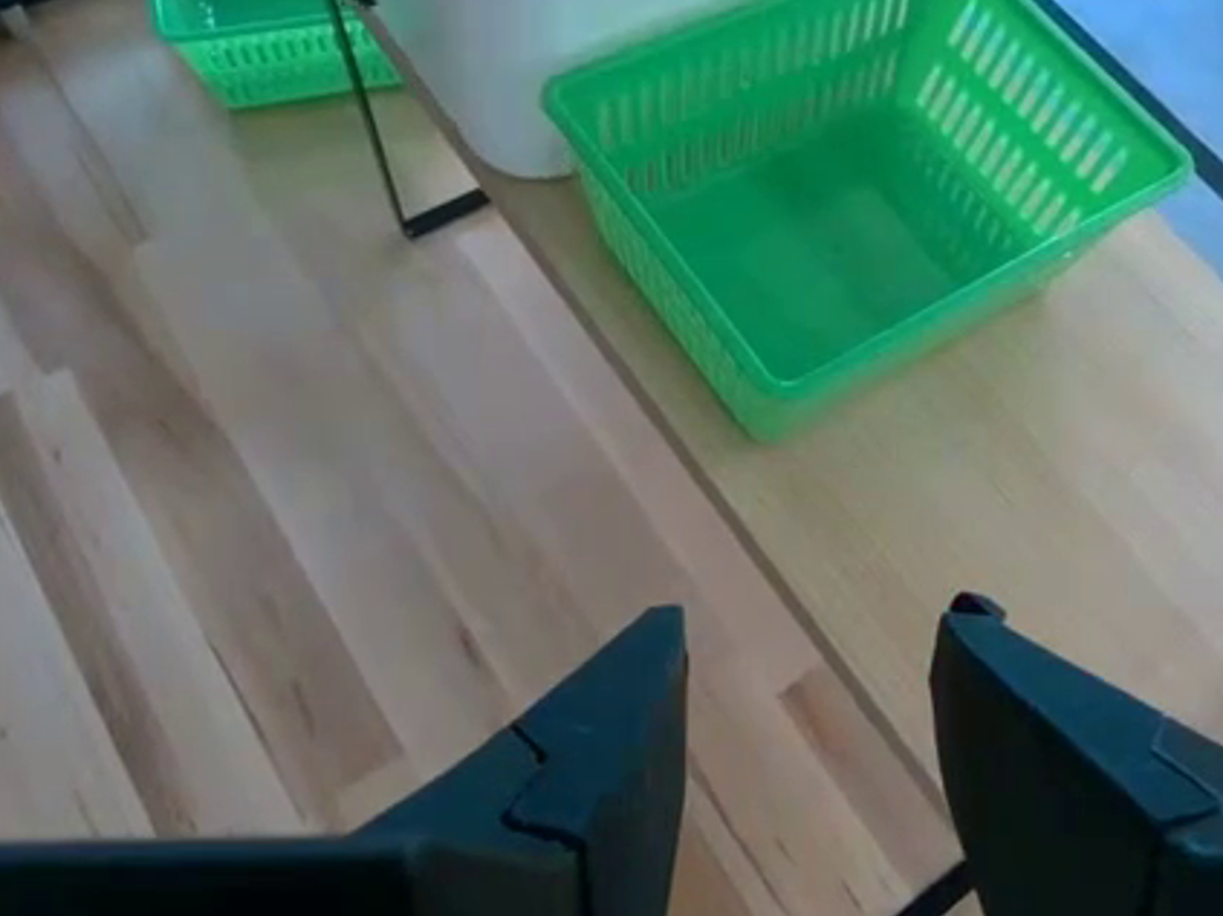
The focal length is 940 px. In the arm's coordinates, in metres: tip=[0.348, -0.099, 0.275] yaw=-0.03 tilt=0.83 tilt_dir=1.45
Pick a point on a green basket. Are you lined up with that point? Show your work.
Green basket: pixel (857, 174)
Spot straight below the gripper: (683, 856)
Offset right in the picture ≈ 0.048 m
Offset up in the picture ≈ 0.213 m
Picture right, in the arm's axes = (cos(yaw), sin(yaw)) = (cos(-0.03), sin(-0.03)) = (1.000, -0.030)
Picture up, in the arm's axes = (-sin(yaw), cos(yaw)) = (0.030, 1.000)
Move = offset right · picture right + offset up · picture up = 0.048 · (1.000, -0.030) + 0.213 · (0.030, 1.000) = (0.054, 0.212) m
New position = tip + move = (0.348, -0.099) + (0.054, 0.212) = (0.402, 0.113) m
Length of the move = √(0.054² + 0.212²) = 0.219 m
Lined up (within 0.02 m)? 0.219 ≥ 0.02, so no
